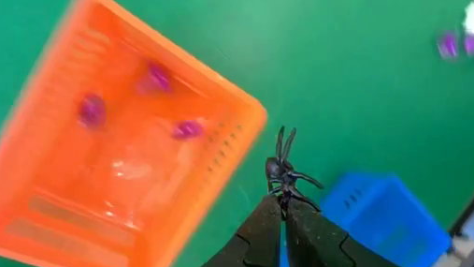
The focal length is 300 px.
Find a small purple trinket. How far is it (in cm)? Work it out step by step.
Location: (446, 42)
Edges: (447, 33), (447, 57)
Size in pixels = 57 - 33 = 24 px
Physical size ≈ 2.1 cm
Depth = focal length * physical size / size in pixels = 300 * 2.1 / 24 = 26.2 cm
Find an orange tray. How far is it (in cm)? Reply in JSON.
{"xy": [89, 200], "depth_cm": 22.9}
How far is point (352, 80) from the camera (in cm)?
26.1
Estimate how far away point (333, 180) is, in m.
0.287
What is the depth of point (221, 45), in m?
0.223
